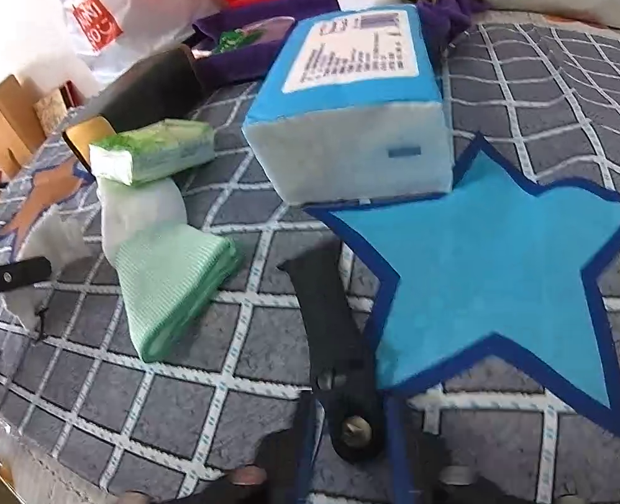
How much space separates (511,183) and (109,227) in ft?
0.704

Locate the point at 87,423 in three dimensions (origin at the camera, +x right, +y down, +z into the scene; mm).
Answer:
(-114, 79, 153)

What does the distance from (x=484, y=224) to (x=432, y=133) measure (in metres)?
0.046

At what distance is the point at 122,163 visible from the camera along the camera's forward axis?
0.671ft

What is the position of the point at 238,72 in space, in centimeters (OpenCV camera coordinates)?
(-7.0, -17.0, 32.9)

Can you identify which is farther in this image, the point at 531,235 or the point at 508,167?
the point at 508,167

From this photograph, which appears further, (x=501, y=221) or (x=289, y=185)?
(x=289, y=185)

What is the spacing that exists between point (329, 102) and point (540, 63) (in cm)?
21.2

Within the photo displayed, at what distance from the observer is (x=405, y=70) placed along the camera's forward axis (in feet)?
0.518

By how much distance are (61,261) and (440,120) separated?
0.852ft

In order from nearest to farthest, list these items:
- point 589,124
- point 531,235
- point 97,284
1. point 531,235
2. point 589,124
3. point 97,284

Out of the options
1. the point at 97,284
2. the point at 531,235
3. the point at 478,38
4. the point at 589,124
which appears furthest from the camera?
the point at 478,38

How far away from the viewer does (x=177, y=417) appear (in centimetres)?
14.4

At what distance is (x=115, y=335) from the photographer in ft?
0.609

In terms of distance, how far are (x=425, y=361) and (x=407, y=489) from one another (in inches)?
2.40

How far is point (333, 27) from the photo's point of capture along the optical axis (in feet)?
0.725

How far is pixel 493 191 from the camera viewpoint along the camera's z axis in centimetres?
16.9

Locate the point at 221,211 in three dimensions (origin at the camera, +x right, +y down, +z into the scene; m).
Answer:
(-0.051, -0.024, 0.215)

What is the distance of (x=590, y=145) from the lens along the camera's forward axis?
0.160 m

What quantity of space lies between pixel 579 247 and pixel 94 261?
27.8 cm

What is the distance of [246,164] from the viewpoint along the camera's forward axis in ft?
0.796

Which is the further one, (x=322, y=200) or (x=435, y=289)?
(x=322, y=200)

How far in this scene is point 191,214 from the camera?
225 mm
